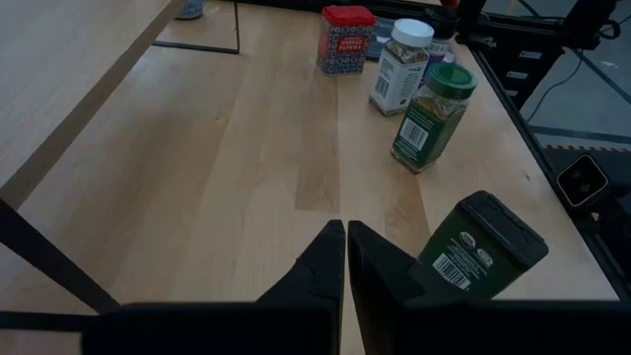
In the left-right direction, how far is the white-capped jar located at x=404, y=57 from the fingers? Right: 3 inches
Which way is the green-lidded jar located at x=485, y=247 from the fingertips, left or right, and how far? Right: 4 inches
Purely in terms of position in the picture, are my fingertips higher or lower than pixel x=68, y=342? Higher
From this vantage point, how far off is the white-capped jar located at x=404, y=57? 14 inches
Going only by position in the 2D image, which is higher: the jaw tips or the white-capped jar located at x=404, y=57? The white-capped jar located at x=404, y=57
